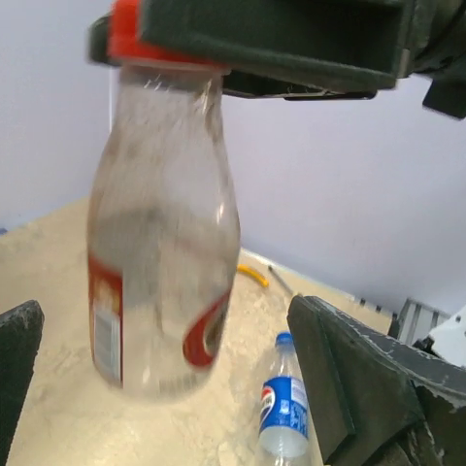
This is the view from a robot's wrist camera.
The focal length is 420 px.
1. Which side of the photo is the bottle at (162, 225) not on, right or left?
Right
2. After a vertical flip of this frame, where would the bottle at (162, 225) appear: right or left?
Left
